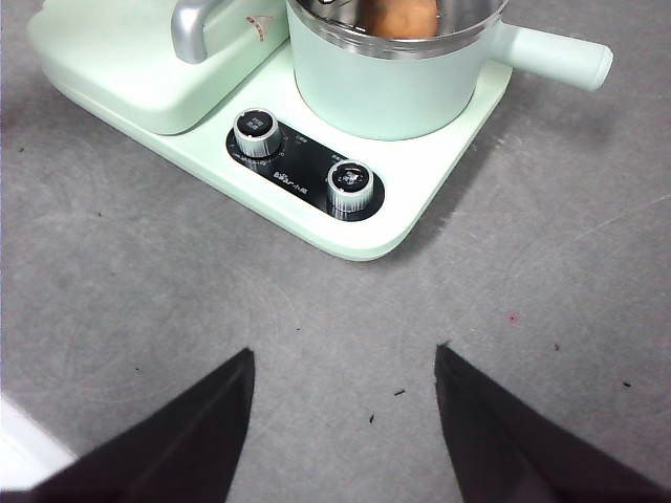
<question>How far does the pot seen at [388, 89] lie from the point of view of this shot?</question>
<answer>roughly 32.6 cm</answer>
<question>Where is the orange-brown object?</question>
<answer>Inside the pot</answer>
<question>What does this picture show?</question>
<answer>It shows a pale green cooking appliance with two control knobs and a pot on it, sitting on a gray surface.</answer>
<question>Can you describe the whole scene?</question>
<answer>A pale mint-green appliance with a black panel and two silver-sided knobs stands on a scuffed gray surface. A matching pot with a long handle holds an orange-brown item, and a flat section with a metallic handle is to its left. Two dark, blurry shapes, likely the gripper's fingers, reach in from the bottom edge.</answer>
